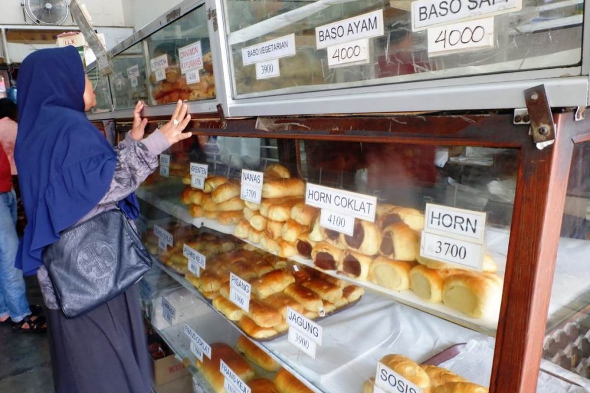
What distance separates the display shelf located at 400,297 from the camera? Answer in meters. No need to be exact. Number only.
1.03
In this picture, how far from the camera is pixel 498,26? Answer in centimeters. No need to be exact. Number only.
78
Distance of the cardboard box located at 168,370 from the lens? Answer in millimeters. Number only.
2140
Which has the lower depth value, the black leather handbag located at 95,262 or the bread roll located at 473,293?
bread roll
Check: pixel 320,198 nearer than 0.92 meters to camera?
no
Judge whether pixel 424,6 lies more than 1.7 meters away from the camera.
no
